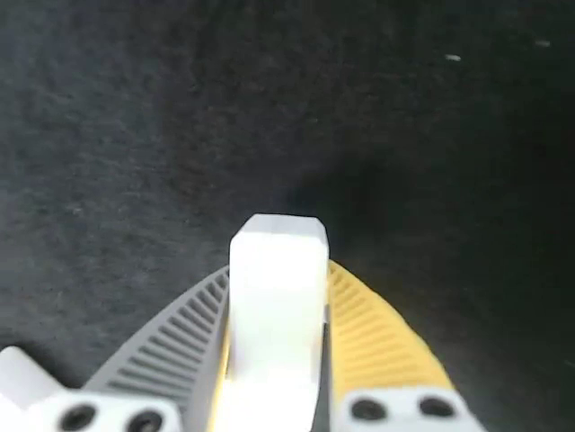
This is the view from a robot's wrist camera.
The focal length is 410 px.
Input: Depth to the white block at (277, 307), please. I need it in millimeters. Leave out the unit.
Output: 102
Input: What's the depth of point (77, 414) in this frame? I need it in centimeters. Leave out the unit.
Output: 7.1
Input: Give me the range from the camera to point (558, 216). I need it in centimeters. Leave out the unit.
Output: 11.8
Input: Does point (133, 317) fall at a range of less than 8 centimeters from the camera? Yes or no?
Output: No
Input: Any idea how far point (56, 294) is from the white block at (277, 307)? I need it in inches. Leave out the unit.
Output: 3.5
